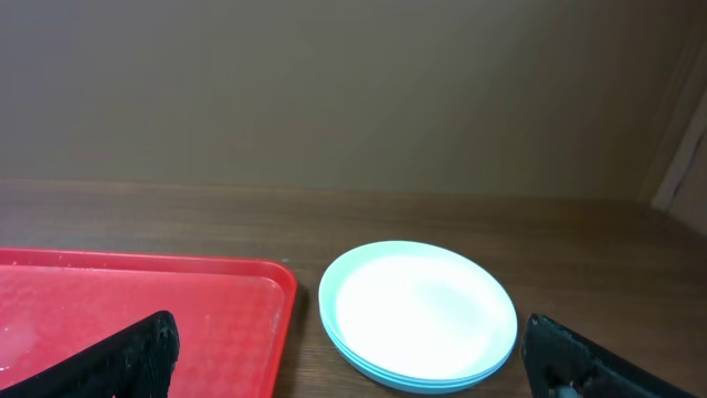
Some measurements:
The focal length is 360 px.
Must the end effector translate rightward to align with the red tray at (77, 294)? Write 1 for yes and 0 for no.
0

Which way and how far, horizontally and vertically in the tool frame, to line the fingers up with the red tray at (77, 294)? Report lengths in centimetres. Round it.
left 28cm, down 17cm

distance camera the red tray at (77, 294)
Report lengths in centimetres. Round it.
36cm

